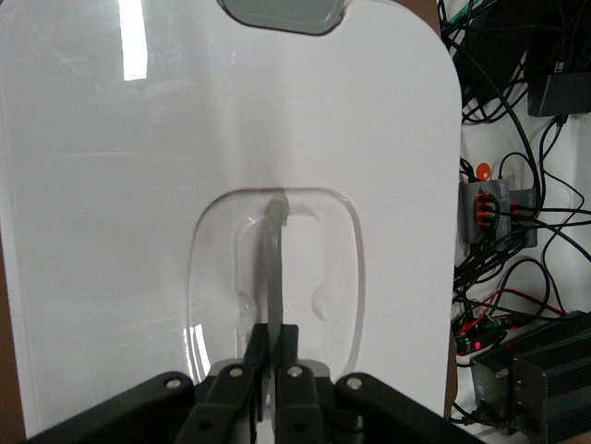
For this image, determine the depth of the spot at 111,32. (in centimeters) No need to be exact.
around 16 cm

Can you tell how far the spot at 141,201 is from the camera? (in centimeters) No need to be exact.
around 17 cm

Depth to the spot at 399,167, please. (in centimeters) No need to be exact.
around 21 cm

